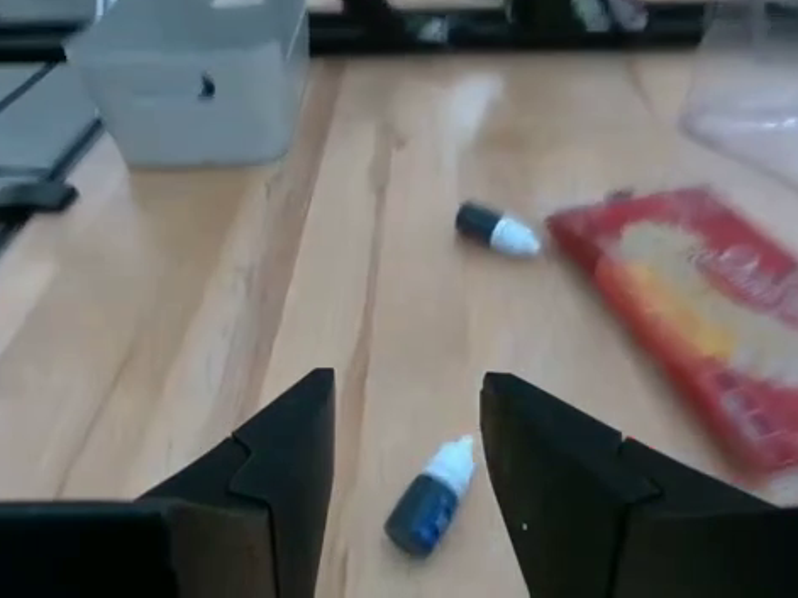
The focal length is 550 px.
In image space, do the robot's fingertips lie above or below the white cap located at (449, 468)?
above

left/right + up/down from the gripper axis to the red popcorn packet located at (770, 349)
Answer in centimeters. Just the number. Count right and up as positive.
[16.5, -4.5]

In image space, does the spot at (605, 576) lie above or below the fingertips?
below

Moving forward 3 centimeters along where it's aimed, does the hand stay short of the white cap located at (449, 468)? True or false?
true

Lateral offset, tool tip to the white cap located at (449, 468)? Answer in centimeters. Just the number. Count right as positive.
2.5

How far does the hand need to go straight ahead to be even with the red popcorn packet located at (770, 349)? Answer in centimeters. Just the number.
11.0

